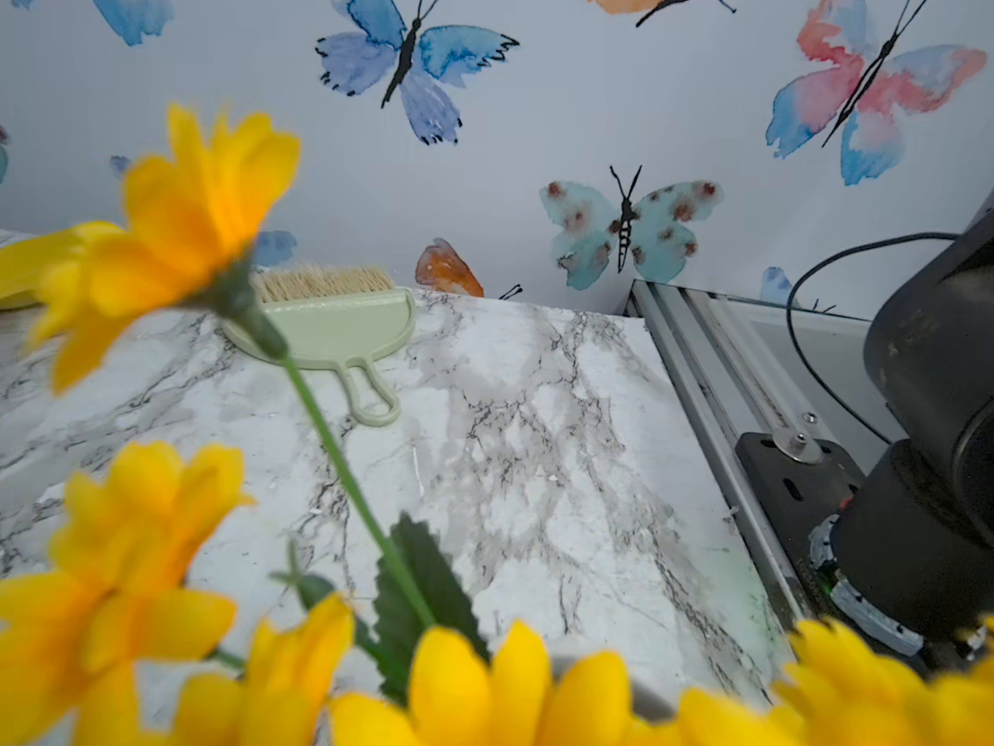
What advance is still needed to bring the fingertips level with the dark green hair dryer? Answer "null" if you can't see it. null
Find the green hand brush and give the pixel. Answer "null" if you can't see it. (x=334, y=319)
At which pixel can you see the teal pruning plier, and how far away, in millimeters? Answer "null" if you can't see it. null
